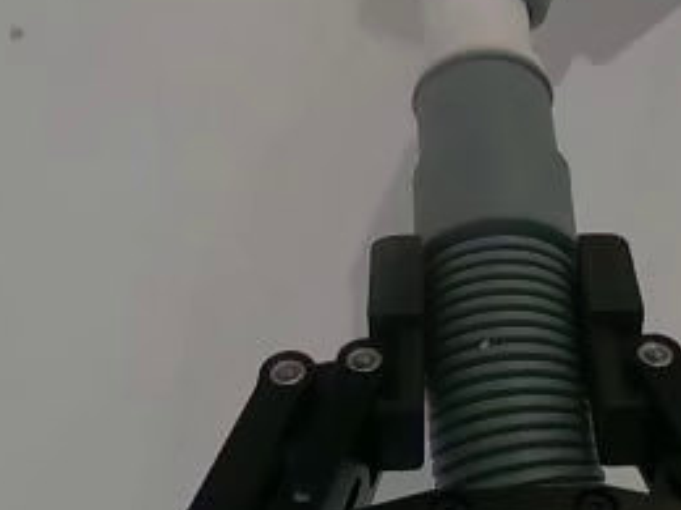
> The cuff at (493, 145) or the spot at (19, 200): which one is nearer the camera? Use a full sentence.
Of the cuff at (493, 145) and the spot at (19, 200), the shallower in depth is the cuff at (493, 145).
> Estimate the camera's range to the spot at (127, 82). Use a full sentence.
From the viewpoint of this photo, the spot at (127, 82) is 30.9 cm away.
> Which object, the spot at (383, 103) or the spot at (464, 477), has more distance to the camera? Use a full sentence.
Depth comparison of the spot at (383, 103) and the spot at (464, 477): the farther is the spot at (383, 103).
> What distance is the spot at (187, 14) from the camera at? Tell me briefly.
The spot at (187, 14) is at a depth of 31.7 cm.
